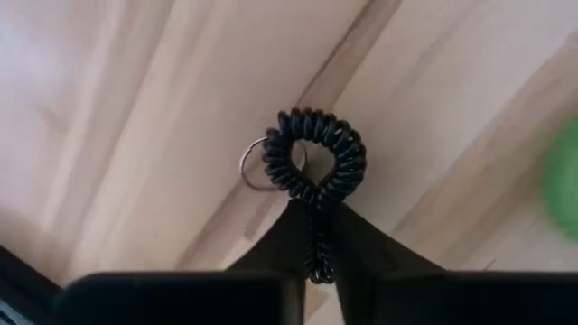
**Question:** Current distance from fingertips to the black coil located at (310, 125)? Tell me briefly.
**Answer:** Approximately 3.8 centimeters.

